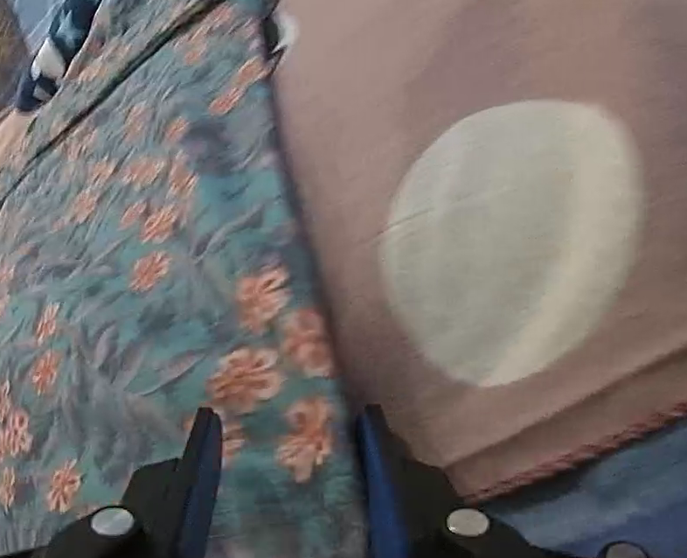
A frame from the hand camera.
Query: what depth is the spot at [234, 177] at
Result: 19.4cm
Query: Is it the spot at [41, 162] or the spot at [658, 428] that's closer to the camera?
Result: the spot at [658, 428]
Query: Camera-to-spot at [684, 377] range?
Result: 8.5cm
Query: Range to the spot at [275, 169]?
Result: 18.2cm
Query: What distance is the spot at [171, 293] from the camera at?
Result: 18.2cm
Query: Camera-to-spot at [574, 479] range?
Result: 9.3cm
